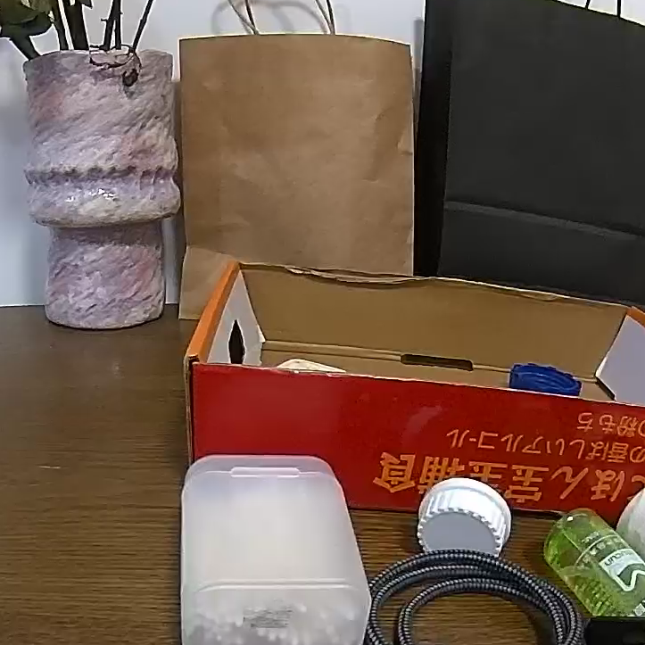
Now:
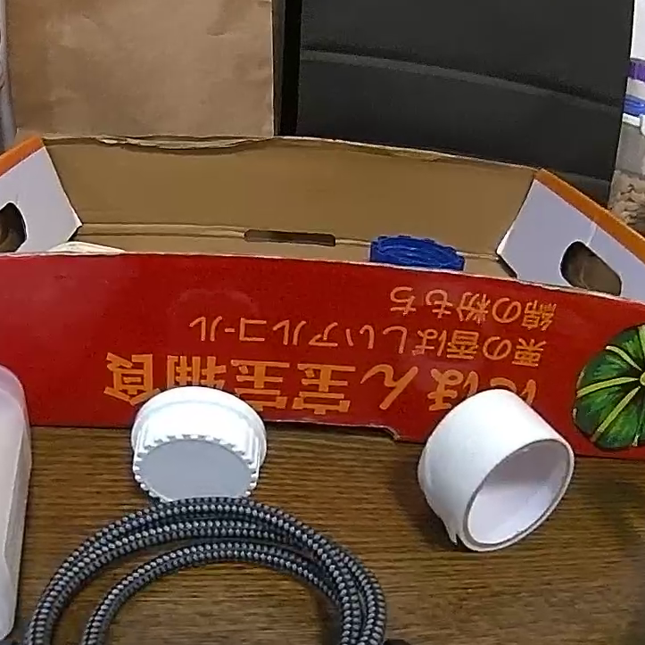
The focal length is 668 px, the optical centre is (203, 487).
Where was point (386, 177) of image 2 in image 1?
[514, 314]
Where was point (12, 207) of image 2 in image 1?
[236, 323]
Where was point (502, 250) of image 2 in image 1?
[600, 373]
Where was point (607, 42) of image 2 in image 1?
out of view
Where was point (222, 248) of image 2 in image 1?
[387, 369]
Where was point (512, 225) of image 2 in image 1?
[608, 352]
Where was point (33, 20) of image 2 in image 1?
[207, 150]
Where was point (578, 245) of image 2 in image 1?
out of view
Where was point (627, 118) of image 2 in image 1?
out of view
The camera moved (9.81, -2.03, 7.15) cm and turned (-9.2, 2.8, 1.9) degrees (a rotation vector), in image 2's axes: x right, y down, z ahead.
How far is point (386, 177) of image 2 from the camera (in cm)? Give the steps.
In image 1: (514, 314)
Lens distortion: too large to triangulate
Estimated depth ≈ 37.5 cm
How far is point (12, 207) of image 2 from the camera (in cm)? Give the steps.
In image 1: (236, 323)
Lens distortion: too large to triangulate
Estimated depth ≈ 32.3 cm
